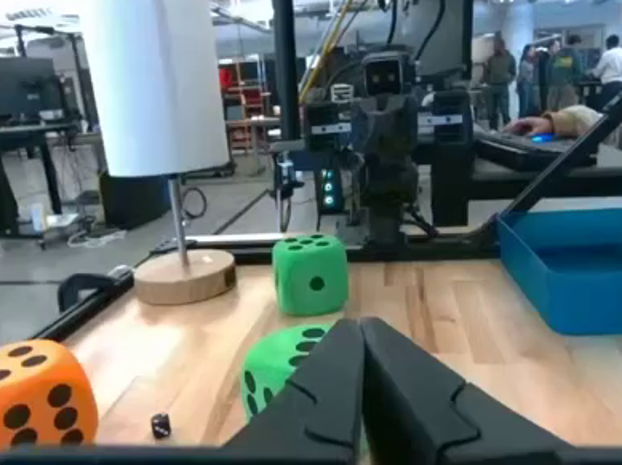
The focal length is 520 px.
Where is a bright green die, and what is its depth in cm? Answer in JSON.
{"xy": [311, 256], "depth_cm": 58.7}
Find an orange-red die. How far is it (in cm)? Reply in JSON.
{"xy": [15, 393], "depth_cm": 34.3}
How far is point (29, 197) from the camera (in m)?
4.72
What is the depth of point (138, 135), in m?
0.61
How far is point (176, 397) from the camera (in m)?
0.46
